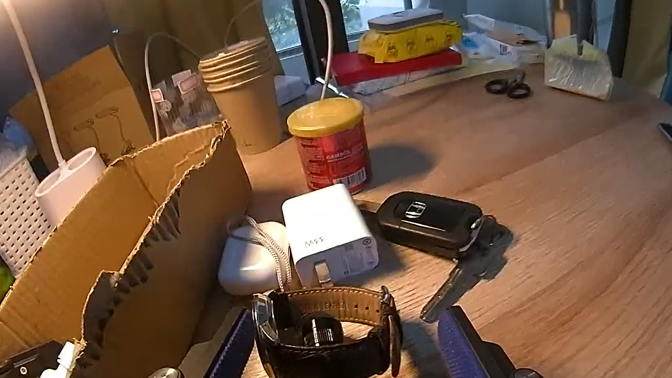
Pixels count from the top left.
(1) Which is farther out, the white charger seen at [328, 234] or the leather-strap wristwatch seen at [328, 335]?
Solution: The white charger.
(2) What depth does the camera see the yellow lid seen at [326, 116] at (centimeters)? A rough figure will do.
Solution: Roughly 23 cm.
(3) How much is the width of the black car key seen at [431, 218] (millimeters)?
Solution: Roughly 36 mm.
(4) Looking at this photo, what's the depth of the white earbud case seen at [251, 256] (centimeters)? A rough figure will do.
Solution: Roughly 19 cm.
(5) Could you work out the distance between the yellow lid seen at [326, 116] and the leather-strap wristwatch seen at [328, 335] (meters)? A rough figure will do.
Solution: Roughly 0.15 m.
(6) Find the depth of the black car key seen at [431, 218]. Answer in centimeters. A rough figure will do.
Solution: Roughly 19 cm.
